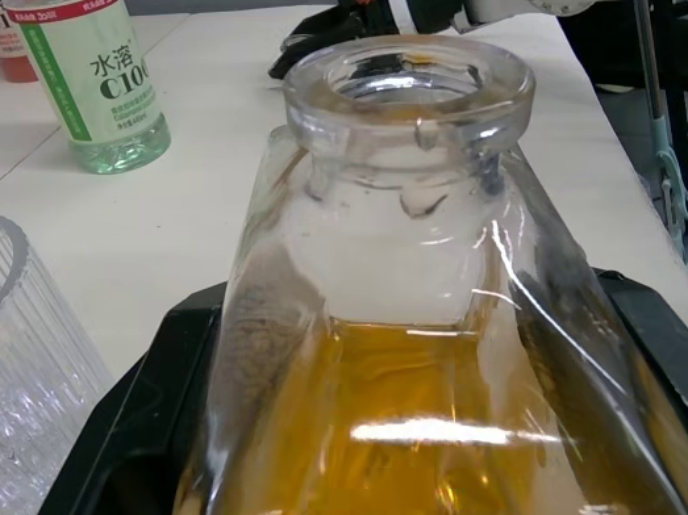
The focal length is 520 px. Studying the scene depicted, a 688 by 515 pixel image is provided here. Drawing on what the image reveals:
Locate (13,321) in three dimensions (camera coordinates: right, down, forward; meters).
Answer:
(-0.069, 0.013, 0.108)

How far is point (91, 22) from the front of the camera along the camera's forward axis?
28.0 centimetres

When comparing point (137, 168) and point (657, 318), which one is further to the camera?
point (137, 168)

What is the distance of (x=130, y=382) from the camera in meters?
0.069

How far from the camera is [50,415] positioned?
12.3 cm

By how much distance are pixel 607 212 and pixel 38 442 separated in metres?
0.250

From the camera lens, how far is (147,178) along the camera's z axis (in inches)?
12.66

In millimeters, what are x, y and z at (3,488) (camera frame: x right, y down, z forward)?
(-77, 52, 119)

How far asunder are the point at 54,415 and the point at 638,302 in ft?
0.413

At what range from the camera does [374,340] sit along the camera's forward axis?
81 mm

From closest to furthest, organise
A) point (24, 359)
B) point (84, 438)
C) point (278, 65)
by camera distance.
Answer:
point (84, 438), point (24, 359), point (278, 65)

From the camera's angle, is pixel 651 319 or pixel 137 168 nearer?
pixel 651 319

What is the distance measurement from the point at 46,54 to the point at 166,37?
273 millimetres

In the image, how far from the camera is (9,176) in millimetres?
337

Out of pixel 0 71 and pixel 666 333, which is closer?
pixel 666 333

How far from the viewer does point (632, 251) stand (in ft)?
0.762

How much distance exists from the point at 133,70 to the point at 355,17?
0.514 ft

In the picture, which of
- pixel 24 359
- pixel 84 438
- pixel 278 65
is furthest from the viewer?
pixel 278 65

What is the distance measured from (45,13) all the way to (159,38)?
0.276m

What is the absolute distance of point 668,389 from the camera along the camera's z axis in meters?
0.062

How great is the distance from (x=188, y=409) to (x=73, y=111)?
294mm

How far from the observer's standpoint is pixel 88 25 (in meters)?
0.279

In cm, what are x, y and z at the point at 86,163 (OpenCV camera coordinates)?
(-16.4, -6.0, 32.6)
